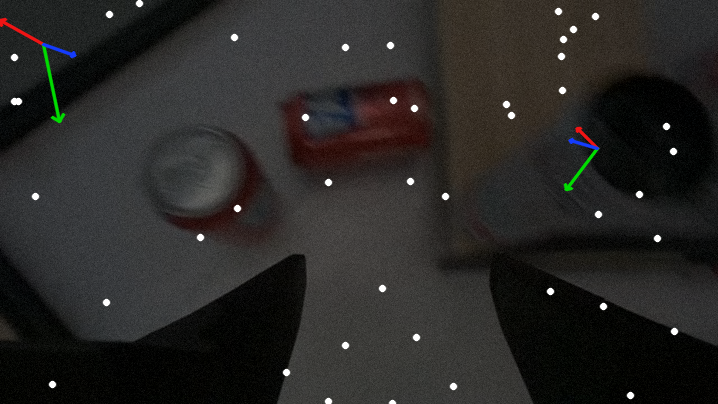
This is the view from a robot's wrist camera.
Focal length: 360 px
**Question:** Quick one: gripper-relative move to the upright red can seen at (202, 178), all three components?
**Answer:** 98 mm to the left / 1 mm up / 95 mm forward.

